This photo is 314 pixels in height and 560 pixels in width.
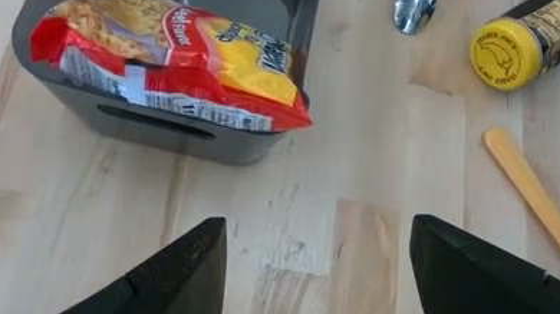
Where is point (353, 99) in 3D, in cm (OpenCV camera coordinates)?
(5.1, -3.9, 32.0)

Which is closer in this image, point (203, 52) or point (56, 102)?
point (203, 52)

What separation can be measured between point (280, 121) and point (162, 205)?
116 mm

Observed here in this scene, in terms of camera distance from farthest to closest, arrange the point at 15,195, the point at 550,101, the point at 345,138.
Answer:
1. the point at 550,101
2. the point at 345,138
3. the point at 15,195

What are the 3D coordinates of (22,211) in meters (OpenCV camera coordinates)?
(-0.145, 0.031, 0.259)

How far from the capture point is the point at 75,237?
26.0 cm

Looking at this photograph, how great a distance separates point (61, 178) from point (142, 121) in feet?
0.238

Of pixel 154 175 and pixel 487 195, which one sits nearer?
pixel 154 175

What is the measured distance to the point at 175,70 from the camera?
18.5 centimetres

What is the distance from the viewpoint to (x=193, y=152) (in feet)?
0.910

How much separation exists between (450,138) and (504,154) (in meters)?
0.039

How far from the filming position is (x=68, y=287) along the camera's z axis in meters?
0.252

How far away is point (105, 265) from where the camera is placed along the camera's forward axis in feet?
0.850

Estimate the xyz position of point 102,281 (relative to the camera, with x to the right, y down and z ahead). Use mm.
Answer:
(-98, 69, 256)

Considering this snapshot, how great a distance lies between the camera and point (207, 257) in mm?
85

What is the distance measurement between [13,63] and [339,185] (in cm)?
21.6

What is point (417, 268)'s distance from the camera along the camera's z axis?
103 millimetres

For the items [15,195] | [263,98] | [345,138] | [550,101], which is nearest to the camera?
[263,98]

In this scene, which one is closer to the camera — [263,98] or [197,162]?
[263,98]

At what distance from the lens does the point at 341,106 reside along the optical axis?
0.316 m

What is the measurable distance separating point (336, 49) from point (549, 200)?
0.178 m

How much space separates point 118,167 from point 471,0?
293 millimetres

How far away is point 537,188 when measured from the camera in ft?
1.034
